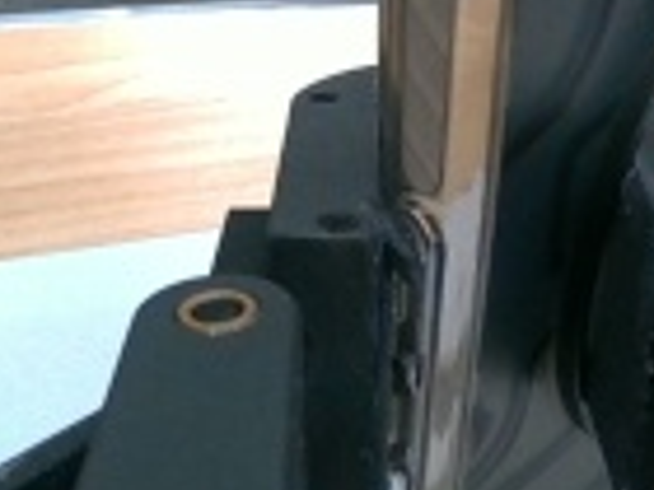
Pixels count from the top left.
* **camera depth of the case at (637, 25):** 77 millimeters
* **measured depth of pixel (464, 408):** 86 millimeters
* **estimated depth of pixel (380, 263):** 83 millimeters
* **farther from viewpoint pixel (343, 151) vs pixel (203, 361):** Pixel (343, 151)
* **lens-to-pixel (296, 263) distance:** 83 millimeters
